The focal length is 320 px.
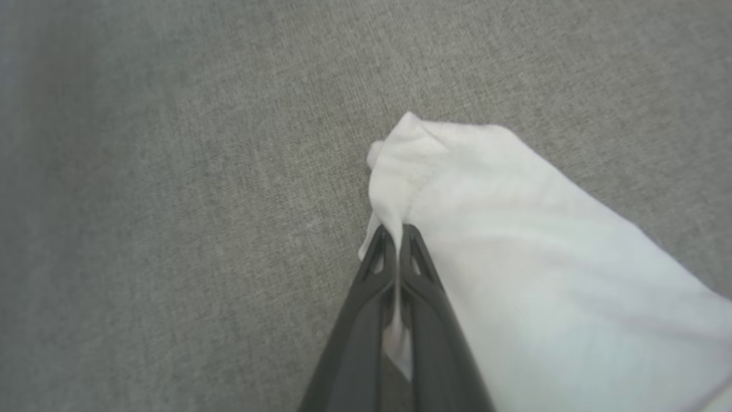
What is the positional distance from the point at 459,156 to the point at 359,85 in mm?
43

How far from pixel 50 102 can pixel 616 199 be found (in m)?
0.23

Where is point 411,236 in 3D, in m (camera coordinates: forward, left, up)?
(0.095, -0.014, -0.009)

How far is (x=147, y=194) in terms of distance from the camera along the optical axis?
119 millimetres

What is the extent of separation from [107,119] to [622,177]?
18.9cm

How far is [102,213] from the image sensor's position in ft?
0.40

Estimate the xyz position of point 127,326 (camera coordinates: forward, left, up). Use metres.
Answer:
(0.112, 0.082, -0.042)

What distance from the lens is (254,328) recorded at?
10.2 centimetres

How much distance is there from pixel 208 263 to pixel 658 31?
0.575 ft

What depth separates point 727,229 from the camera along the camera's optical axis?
0.282ft

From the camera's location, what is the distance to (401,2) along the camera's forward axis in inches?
4.54

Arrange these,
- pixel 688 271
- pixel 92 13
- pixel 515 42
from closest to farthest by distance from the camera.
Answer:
pixel 688 271
pixel 515 42
pixel 92 13

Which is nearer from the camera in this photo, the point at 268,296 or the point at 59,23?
the point at 268,296

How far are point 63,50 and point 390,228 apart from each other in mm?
172

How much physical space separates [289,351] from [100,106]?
126 millimetres

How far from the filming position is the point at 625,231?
3.50 inches

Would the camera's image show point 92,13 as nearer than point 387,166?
No

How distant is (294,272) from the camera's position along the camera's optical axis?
0.337ft

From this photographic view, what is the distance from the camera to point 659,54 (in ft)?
0.33

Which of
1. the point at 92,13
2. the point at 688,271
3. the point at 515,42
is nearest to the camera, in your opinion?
the point at 688,271

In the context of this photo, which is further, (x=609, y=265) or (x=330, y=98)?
(x=330, y=98)

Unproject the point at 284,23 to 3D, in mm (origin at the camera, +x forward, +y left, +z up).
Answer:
(121, 31, 70)

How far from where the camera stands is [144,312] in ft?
0.36
